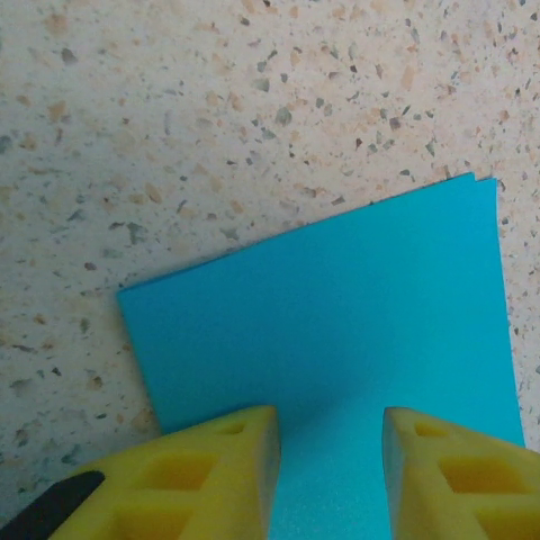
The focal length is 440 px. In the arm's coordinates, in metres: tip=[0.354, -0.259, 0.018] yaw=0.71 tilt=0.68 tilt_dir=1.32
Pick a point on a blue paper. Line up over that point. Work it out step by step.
Blue paper: at (368, 309)
Going straight down, the gripper lands at: (309, 417)
Gap right in the picture ≈ 0.016 m
Gap up in the picture ≈ 0.023 m
Picture right, in the arm's axes = (cos(yaw), sin(yaw)) = (cos(0.71), sin(0.71)) = (0.758, 0.652)
Picture up, in the arm's axes = (-sin(yaw), cos(yaw)) = (-0.652, 0.758)
Move = gap right × picture right + gap up × picture up = 0.016 × (0.758, 0.652) + 0.023 × (-0.652, 0.758) = (-0.003, 0.028) m
Goal = tip + move = (0.354, -0.259) + (-0.003, 0.028) = (0.351, -0.231) m
Distance to move = √((-0.003)² + 0.028²) = 0.028 m
Lined up before the move (within 0.02 m)? 0.028 ≥ 0.02, so no
